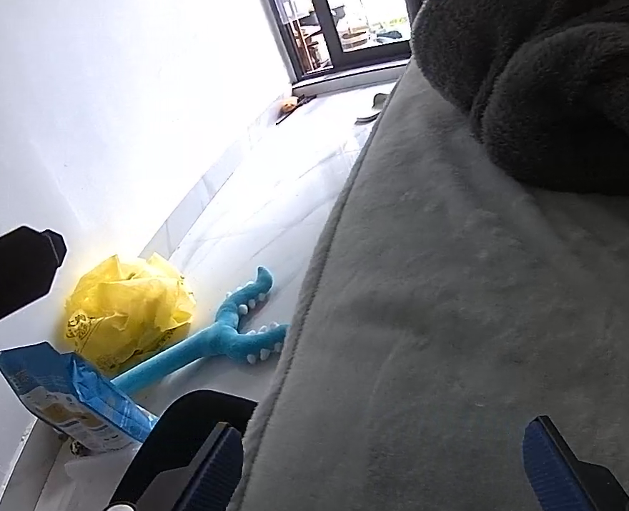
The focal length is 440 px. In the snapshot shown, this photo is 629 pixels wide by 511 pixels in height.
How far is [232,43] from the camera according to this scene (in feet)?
5.830

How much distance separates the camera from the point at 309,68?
7.660ft

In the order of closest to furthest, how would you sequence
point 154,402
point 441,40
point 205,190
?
point 441,40 < point 154,402 < point 205,190

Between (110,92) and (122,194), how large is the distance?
322mm

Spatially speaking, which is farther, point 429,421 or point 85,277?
point 85,277

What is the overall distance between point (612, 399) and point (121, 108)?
1397 mm

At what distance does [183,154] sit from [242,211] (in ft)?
1.058

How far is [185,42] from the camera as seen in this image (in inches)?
58.73

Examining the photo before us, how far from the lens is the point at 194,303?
1.069 metres

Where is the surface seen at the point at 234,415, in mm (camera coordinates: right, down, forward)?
(-90, 169, 447)

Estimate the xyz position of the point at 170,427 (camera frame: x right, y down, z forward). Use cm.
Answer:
(-17.1, 18.9, 45.9)

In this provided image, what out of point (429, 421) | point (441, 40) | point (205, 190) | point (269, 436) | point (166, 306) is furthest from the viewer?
point (205, 190)

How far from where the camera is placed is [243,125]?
6.025 ft

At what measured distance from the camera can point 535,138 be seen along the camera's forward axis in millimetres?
259

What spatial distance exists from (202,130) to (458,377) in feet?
5.164

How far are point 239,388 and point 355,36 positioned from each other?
200.9 cm

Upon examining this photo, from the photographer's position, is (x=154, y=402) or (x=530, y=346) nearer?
(x=530, y=346)

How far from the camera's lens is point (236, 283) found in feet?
3.666

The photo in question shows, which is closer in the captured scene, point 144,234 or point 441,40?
point 441,40

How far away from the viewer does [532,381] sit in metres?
0.169

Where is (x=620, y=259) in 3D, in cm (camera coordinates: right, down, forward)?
(17.6, -0.2, 21.1)

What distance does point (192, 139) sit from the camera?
1.530 metres

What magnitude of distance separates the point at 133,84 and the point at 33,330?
0.803 meters
